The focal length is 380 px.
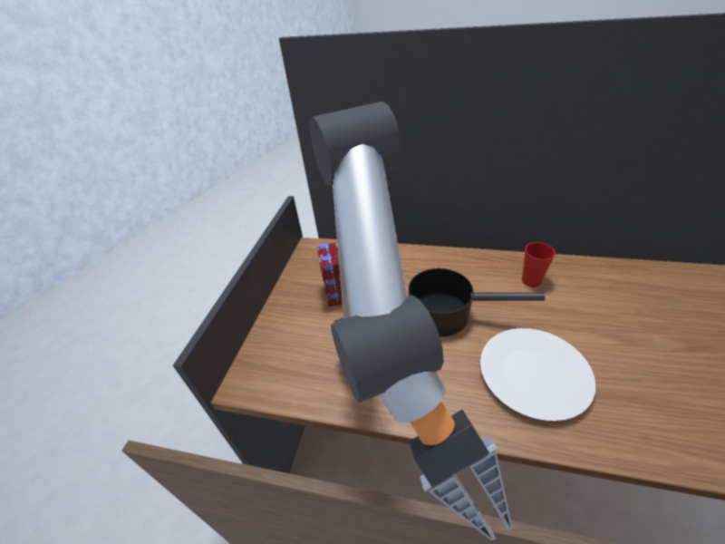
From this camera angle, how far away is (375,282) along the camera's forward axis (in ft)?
1.278

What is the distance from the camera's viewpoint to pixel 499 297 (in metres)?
0.952

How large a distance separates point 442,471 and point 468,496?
0.051m

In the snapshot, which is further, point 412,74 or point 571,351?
point 412,74

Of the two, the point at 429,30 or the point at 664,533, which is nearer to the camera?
the point at 429,30

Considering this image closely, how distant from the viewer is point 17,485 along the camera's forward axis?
151.9 centimetres

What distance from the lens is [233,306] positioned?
3.202ft

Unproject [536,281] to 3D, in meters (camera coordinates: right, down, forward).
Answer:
(0.498, 0.027, 1.088)

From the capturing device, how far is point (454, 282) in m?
1.070

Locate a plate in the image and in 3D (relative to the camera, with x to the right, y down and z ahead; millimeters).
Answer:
[537,374], at (412, 242, 892)

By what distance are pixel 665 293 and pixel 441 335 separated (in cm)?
64.1

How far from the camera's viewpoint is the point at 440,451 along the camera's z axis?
15.42 inches

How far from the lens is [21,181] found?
2.152 m

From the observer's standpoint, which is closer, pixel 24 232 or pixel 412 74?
pixel 412 74

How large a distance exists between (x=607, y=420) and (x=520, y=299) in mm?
308

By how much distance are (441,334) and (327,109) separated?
2.654ft

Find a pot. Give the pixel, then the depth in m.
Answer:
[454,296], 1.100 m

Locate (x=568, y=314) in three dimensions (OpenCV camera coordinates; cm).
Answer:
(55.6, 11.4, 102.3)

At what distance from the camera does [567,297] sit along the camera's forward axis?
1067 mm

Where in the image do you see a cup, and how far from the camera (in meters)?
(536,266), 1.045 meters

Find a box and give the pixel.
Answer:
[330,272]
